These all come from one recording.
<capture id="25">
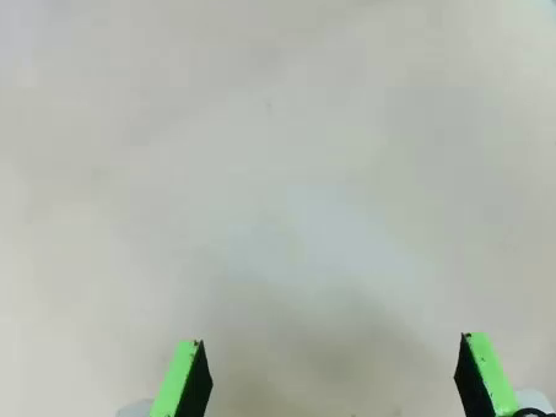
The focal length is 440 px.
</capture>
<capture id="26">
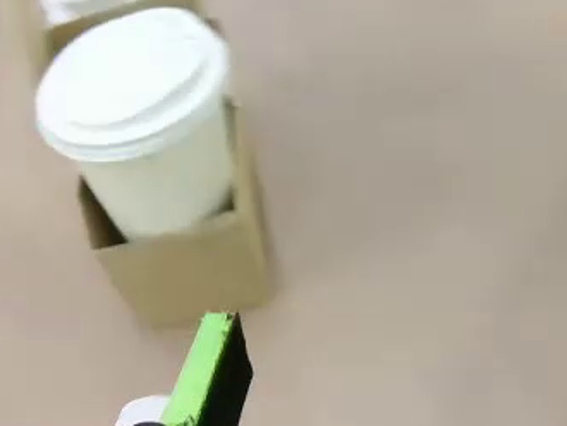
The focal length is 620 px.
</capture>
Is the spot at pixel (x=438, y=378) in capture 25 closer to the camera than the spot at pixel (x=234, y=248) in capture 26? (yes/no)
yes
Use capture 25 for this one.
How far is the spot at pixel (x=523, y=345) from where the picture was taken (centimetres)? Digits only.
24.8
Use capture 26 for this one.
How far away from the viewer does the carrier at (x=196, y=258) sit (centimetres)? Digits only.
34.3
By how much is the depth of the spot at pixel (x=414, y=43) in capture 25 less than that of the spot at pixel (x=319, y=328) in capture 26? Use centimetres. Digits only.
10.0
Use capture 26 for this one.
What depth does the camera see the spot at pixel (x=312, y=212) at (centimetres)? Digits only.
42.5
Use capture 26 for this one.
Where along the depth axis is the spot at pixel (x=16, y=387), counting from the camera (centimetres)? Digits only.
37.9
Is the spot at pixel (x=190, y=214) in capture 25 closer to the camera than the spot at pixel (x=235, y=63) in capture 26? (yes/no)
yes
